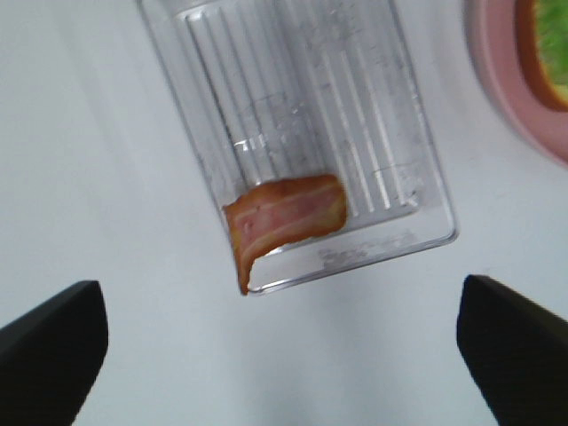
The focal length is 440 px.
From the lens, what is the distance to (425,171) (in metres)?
0.295

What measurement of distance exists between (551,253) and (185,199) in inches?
9.94

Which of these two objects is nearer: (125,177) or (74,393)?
(74,393)

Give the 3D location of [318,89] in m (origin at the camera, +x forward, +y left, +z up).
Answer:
(0.285, -0.023, 0.068)

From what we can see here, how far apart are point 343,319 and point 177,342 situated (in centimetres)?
11.9

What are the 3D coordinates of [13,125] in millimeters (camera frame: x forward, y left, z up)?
(289, 175, 44)

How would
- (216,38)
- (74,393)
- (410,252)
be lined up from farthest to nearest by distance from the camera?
(410,252) → (216,38) → (74,393)

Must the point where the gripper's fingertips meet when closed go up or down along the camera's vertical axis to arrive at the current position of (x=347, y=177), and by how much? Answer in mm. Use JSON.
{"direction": "up", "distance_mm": 43}

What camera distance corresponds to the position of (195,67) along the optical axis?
0.283 metres

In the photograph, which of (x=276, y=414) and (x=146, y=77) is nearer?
(x=146, y=77)

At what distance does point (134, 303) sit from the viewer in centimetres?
31.0

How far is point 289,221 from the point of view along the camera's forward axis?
11.64 inches

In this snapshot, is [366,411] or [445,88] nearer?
[445,88]

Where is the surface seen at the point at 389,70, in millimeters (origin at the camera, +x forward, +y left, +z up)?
(283, -69, 79)

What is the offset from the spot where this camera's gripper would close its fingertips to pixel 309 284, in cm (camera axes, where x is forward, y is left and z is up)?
(18.7, -1.9, -3.2)

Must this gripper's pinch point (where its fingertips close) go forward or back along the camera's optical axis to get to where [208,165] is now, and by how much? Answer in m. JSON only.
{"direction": "forward", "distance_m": 0.173}

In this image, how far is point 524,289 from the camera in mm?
307

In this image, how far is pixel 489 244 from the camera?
302 mm

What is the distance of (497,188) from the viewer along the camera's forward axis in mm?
296

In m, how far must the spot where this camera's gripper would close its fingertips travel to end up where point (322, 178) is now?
0.178

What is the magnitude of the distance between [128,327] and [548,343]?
0.938 feet

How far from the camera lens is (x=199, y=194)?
297mm

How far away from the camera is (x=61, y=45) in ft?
0.922

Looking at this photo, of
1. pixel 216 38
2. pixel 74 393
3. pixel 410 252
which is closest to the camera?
pixel 74 393

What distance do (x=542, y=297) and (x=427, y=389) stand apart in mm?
104

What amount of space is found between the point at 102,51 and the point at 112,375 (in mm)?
226

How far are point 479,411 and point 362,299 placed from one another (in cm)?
12.2
